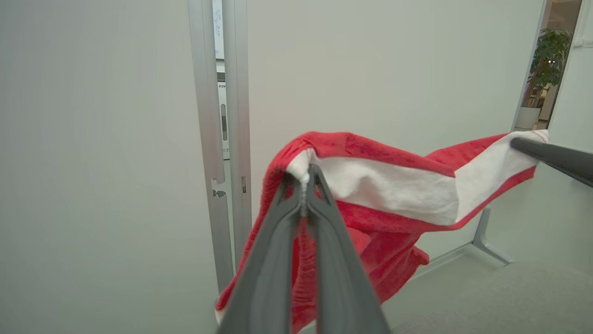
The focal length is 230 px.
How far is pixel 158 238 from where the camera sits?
1.297ft

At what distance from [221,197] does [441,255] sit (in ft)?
2.691

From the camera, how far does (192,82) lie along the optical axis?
1.134 feet

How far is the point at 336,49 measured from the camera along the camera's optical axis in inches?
16.59

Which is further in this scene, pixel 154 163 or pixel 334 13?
pixel 334 13

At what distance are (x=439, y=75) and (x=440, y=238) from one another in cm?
55.3

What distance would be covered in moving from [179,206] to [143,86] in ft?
0.662

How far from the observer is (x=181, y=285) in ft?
1.445

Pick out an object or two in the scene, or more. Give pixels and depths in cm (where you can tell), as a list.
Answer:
- metal post [238, 116]: 38.7 cm
- garment [393, 190]

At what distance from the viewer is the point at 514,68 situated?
0.664 meters

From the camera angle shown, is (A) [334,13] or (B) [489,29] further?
(B) [489,29]

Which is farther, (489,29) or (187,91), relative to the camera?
(489,29)

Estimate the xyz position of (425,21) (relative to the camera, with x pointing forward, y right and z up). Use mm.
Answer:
(483, 283, 300)

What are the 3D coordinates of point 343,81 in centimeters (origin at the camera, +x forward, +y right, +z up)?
(44.6, 9.2, 15.1)

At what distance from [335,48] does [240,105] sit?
0.206 metres

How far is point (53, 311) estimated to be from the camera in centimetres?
35.9

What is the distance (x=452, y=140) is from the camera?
25.17 inches

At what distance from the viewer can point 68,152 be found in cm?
30.8
